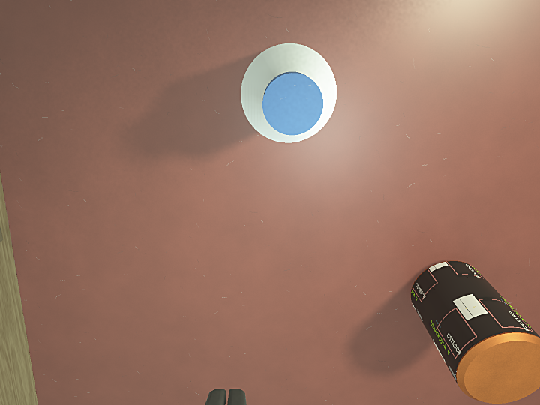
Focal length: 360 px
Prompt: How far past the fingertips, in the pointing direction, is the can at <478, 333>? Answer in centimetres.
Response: Approximately 16 cm

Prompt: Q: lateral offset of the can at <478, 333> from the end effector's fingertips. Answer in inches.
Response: 7 in to the right

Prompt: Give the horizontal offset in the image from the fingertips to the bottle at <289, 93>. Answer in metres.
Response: 0.02 m to the right

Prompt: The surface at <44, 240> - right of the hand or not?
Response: No

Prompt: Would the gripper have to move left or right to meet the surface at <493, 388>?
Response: Right

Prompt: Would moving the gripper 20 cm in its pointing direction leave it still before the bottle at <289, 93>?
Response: No

